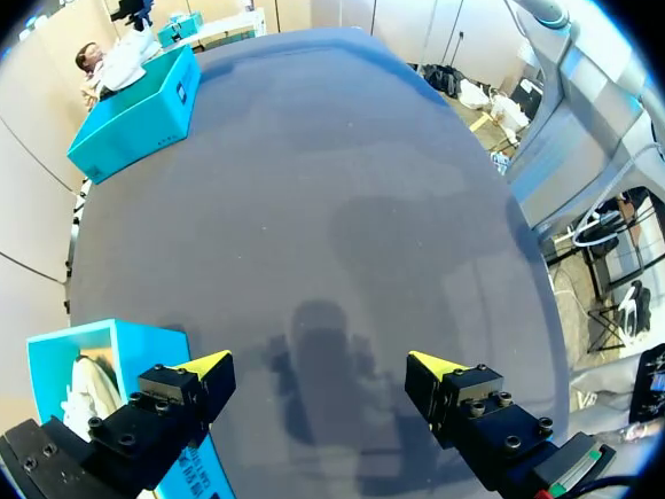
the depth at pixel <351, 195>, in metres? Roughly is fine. 0.37 metres
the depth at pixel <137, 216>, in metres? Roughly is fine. 0.35 metres
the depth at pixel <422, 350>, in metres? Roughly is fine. 0.29 metres
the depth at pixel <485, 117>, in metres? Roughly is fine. 1.73 metres
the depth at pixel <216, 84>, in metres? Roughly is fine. 0.52 metres
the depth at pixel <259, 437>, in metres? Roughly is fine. 0.24 metres
